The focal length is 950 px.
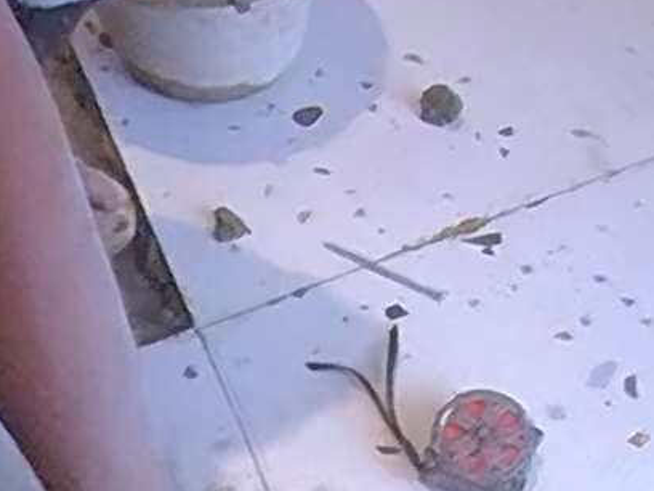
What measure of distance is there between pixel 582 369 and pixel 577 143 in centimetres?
20.7

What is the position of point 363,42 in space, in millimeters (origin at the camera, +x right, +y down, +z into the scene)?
(33, -185, 873)

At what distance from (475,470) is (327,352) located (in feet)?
0.46

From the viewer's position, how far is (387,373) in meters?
0.65

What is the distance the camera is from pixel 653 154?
759 mm

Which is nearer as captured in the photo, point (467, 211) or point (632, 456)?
point (632, 456)

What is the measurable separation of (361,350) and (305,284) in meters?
0.07

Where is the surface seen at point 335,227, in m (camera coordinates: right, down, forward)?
(0.007, -0.014, 0.739)

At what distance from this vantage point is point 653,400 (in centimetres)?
63.1

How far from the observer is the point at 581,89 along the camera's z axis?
0.85m

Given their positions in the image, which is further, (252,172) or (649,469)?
(252,172)

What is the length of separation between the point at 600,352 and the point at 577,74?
1.046 ft

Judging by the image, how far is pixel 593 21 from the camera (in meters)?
0.91

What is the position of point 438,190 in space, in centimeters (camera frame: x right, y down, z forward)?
(8.9, -4.4, 75.5)

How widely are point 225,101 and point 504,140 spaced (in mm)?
234

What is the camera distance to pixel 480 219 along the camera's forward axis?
0.73 m

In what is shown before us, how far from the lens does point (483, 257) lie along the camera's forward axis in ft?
2.34

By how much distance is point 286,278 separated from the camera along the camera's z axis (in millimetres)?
704

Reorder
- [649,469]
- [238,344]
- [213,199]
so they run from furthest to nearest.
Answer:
[213,199] → [238,344] → [649,469]

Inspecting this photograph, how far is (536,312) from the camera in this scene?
26.74 inches

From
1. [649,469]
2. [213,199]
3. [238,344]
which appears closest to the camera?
[649,469]

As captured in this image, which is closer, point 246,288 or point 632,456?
point 632,456

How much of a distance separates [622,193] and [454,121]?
0.510 ft
